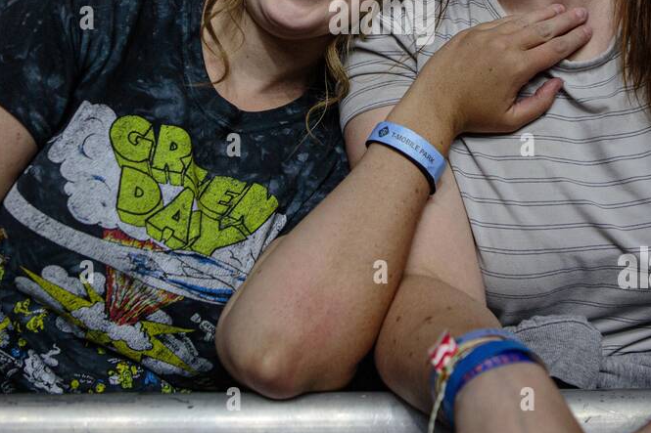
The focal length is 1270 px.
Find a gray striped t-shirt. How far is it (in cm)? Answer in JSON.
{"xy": [624, 154], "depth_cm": 120.8}
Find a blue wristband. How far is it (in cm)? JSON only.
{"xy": [482, 367], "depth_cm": 102.1}
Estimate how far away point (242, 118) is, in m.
1.263
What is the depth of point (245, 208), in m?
1.220
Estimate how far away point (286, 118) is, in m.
1.284
